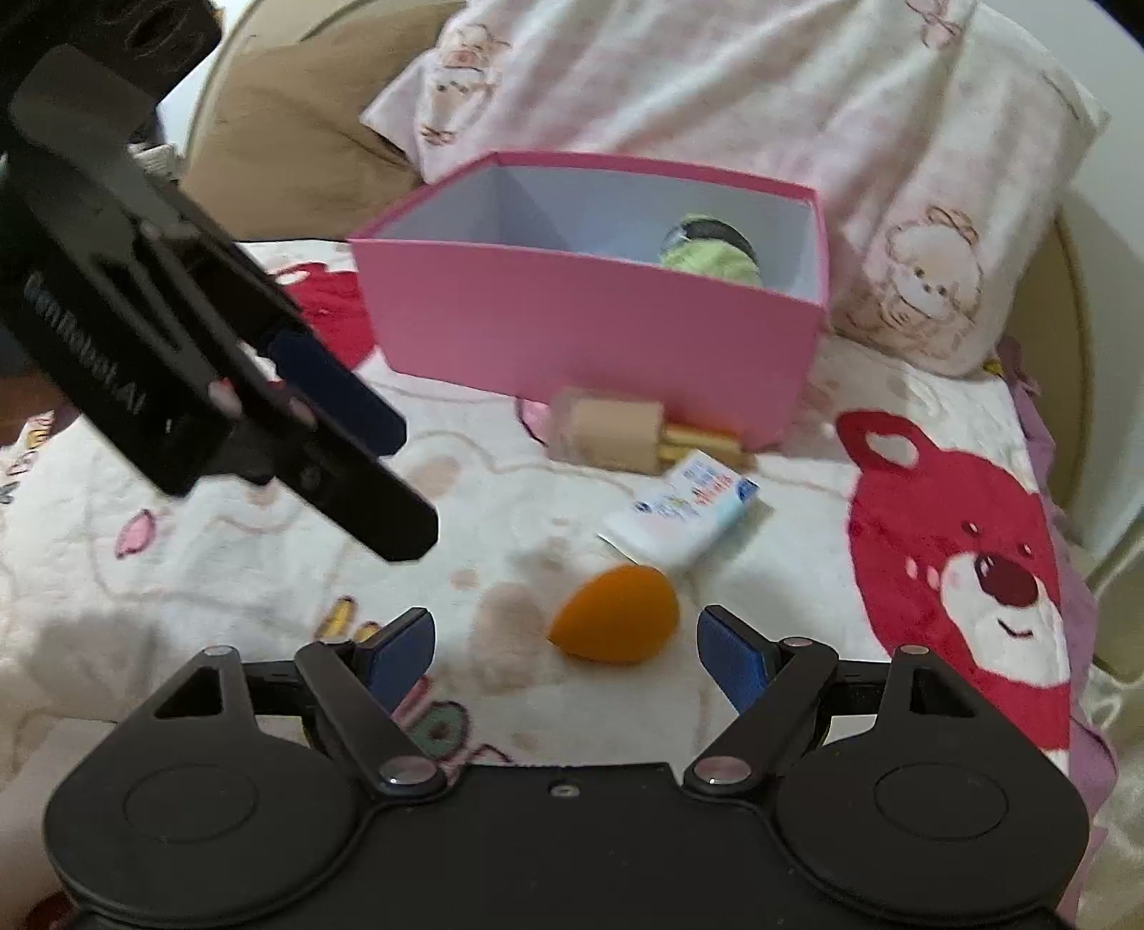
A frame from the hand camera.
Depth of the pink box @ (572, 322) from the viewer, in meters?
0.279 meters

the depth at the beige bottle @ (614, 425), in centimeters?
29.1 centimeters

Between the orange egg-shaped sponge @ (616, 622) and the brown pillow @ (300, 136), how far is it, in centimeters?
69.3 centimeters

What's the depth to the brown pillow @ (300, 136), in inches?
19.9 inches

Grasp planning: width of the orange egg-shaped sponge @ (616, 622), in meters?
0.048 meters

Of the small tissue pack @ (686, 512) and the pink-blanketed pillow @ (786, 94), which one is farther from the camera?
the pink-blanketed pillow

